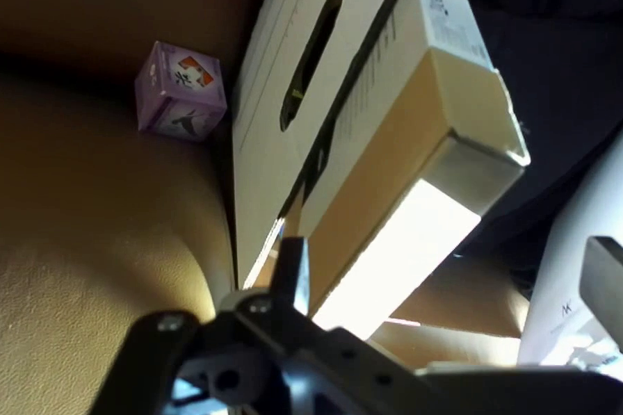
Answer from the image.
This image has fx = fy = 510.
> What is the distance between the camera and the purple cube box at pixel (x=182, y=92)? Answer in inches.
17.6
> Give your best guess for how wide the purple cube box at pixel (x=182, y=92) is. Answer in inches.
3.5
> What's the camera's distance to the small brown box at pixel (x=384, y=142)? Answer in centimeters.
19.1
